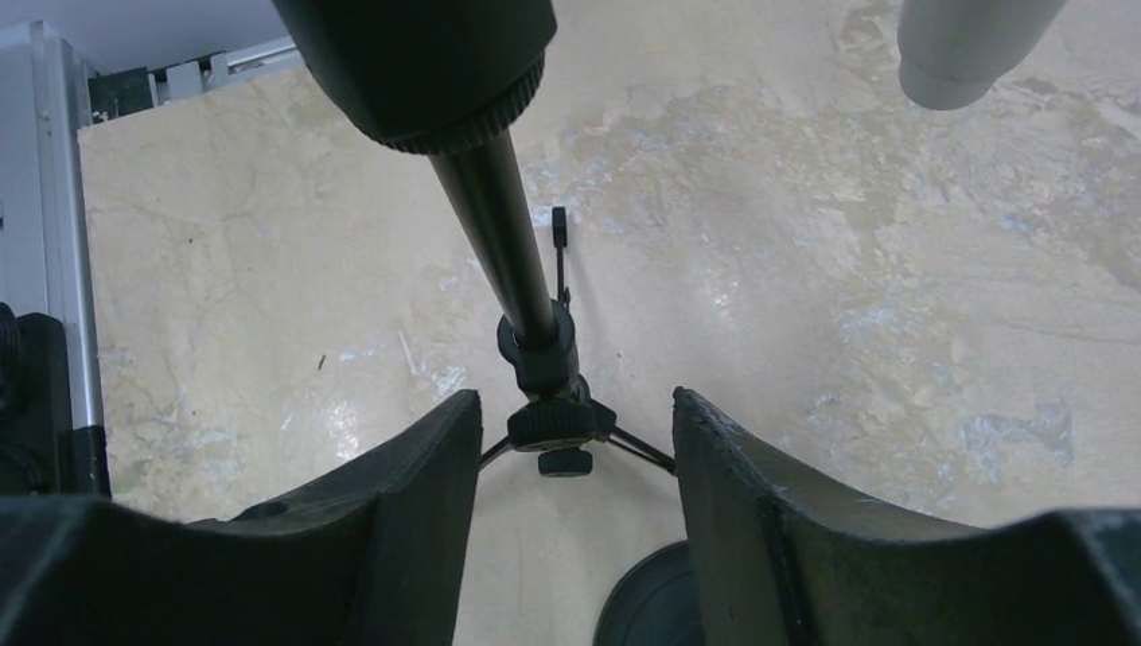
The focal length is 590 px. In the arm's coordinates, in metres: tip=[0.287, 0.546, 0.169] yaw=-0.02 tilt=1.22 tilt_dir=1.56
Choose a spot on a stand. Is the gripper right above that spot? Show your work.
Stand: at (518, 256)
Spot straight below the gripper: (573, 434)
Offset right in the image ≈ -0.007 m
Offset up in the image ≈ 0.013 m
Image right, in the arm's axes = (cos(yaw), sin(yaw)) = (cos(-0.02), sin(-0.02)) = (1.000, -0.020)
Image up, in the arm's axes = (-sin(yaw), cos(yaw)) = (0.020, 1.000)
Move = offset right · image right + offset up · image up = -0.007 · (1.000, -0.020) + 0.013 · (0.020, 1.000) = (-0.007, 0.013) m
Goal = tip + move = (0.287, 0.546) + (-0.007, 0.013) = (0.280, 0.559) m
Length of the move = √((-0.007)² + 0.013²) = 0.015 m
Lined up (within 0.02 m)? 0.015 < 0.02, so yes
